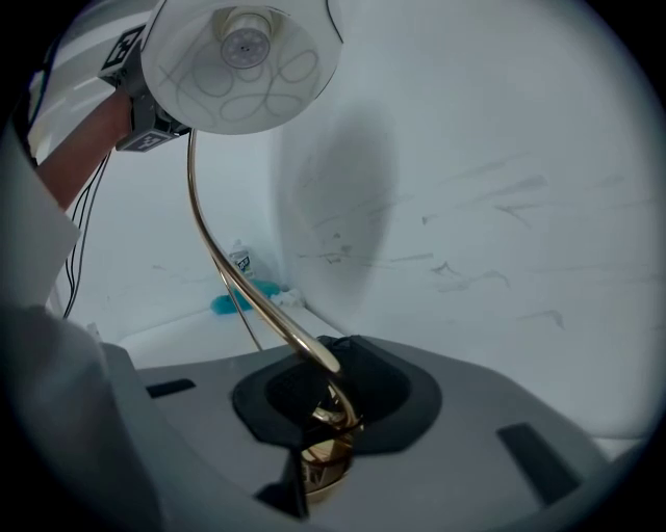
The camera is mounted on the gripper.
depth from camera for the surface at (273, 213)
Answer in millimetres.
Depth: 419 mm.
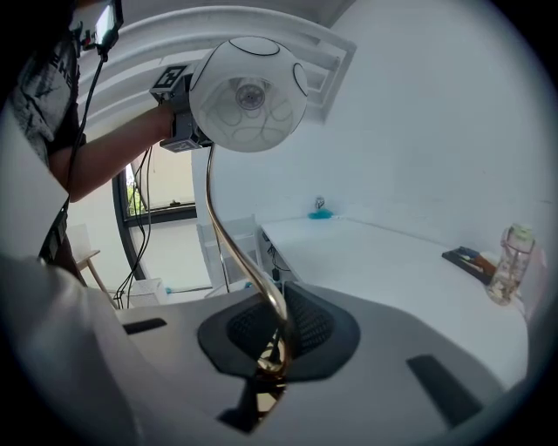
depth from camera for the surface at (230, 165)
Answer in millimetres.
Depth: 837 mm.
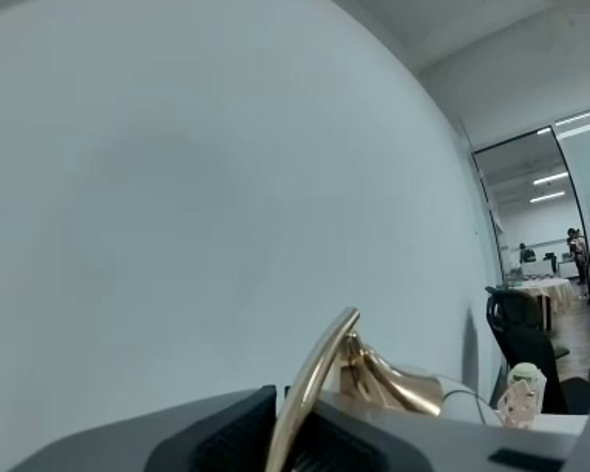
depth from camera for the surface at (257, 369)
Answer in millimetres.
Depth: 264 mm.
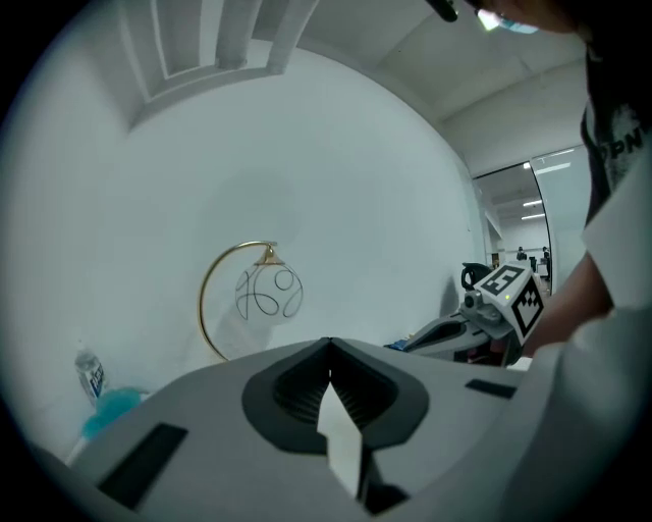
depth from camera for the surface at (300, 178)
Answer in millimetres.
Depth: 448 mm.
